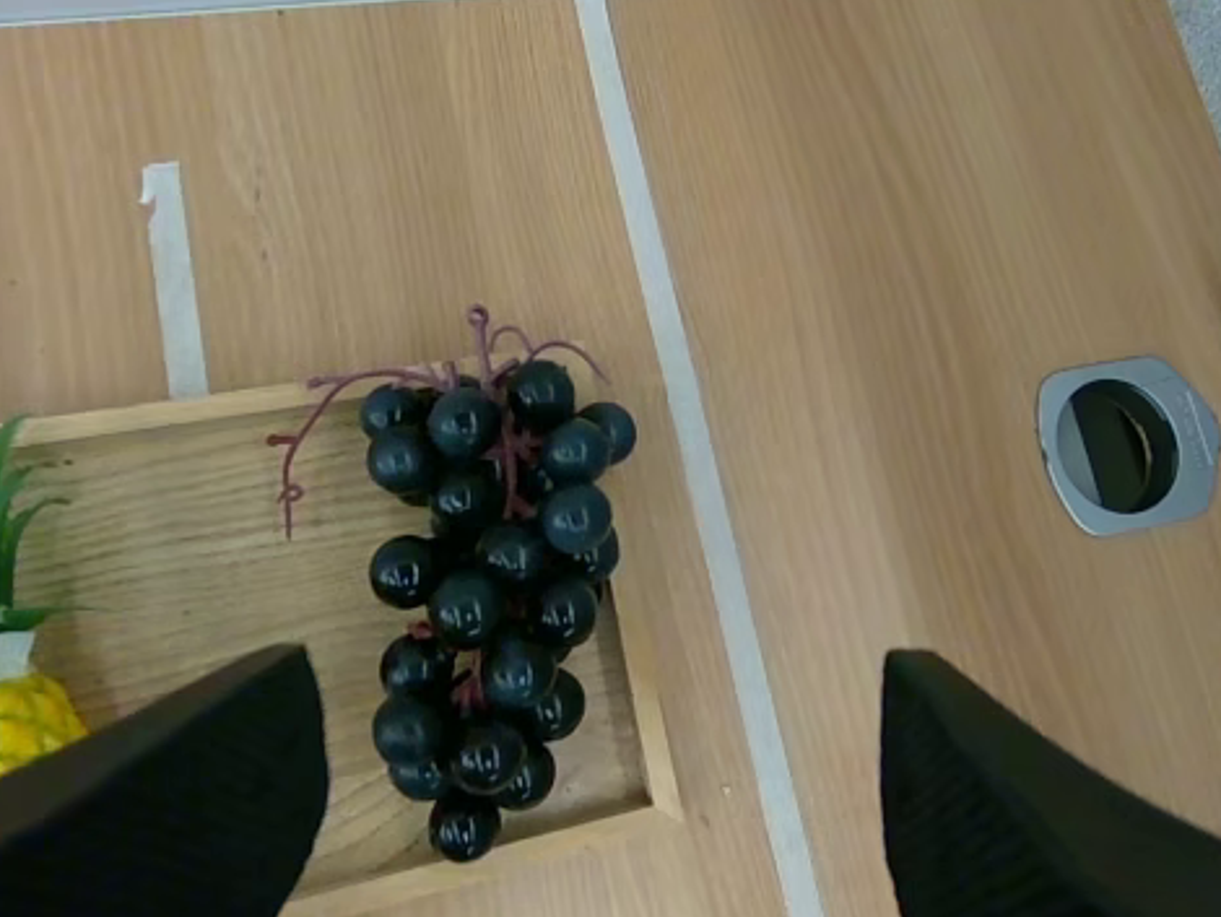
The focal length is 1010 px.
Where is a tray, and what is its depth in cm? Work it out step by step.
Position in the image: (170, 552)
Endpoints: (272, 387), (409, 896)
Span in pixels = sqrt((409 - 272)^2 + (896 - 387)^2) = 527 px
Actual span: about 15.9 cm
Depth = focal length * actual span / span in pixels = 1010 * 15.9 / 527 = 30.5 cm
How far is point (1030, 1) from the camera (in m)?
0.45
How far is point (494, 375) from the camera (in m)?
0.32
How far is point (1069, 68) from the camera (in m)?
0.44
